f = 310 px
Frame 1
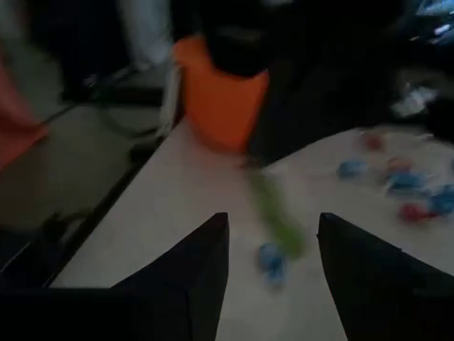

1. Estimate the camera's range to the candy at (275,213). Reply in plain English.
It's roughly 35.2 cm from the lens.
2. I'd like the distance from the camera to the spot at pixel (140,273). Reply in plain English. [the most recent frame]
Approximately 6.5 cm.
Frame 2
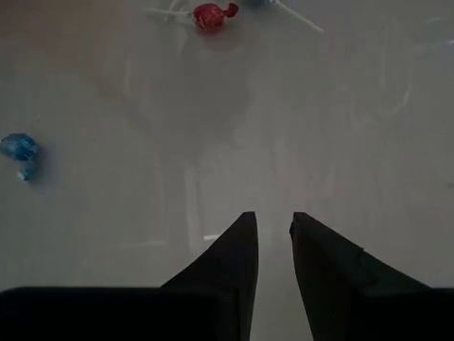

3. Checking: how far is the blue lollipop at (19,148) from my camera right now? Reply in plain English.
That's 23.1 cm.
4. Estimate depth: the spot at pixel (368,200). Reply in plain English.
19.2 cm.
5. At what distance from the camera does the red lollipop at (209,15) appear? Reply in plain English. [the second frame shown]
I'd say 24.3 cm.
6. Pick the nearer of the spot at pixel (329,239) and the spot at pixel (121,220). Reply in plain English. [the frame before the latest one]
The spot at pixel (329,239) is nearer.
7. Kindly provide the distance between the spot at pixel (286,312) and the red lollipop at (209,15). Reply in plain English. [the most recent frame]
I'd say 22.1 cm.
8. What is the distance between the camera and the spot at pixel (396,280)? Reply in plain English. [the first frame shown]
The spot at pixel (396,280) sits about 5.9 cm away.
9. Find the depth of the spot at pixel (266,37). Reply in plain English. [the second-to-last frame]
It's about 17.1 cm away.
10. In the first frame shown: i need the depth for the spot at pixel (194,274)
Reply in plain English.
Somewhere near 6.4 cm.
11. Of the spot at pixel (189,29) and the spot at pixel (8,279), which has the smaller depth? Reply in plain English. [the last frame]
The spot at pixel (8,279) is the nearer one.
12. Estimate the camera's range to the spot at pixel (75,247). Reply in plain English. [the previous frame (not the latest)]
The camera is 31.1 cm from the spot at pixel (75,247).
